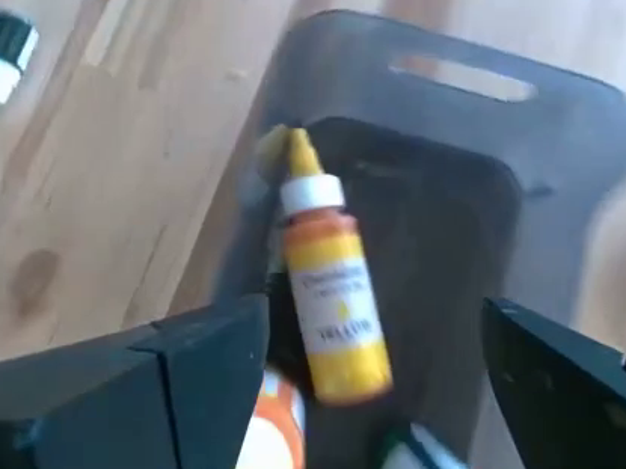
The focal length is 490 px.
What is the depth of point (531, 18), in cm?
26.7
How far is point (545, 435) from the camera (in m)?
0.080
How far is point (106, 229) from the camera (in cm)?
23.6
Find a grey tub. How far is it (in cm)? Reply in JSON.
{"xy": [567, 141], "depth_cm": 26.2}
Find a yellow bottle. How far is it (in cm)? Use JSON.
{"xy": [334, 306], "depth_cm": 20.4}
